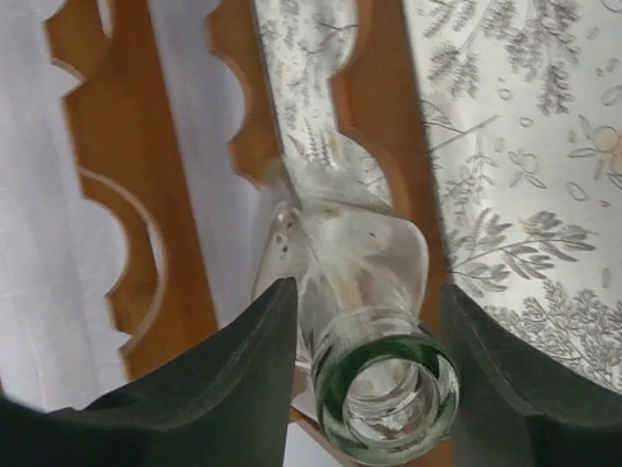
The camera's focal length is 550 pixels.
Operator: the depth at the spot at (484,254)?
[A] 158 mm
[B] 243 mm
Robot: B
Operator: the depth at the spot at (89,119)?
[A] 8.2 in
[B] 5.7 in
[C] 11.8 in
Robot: A
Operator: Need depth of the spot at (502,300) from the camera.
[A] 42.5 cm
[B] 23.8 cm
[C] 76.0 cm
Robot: B
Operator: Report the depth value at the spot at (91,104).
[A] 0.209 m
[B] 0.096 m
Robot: A
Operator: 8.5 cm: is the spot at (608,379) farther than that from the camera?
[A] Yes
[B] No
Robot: A
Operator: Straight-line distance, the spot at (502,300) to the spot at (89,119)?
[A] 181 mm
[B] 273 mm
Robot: A
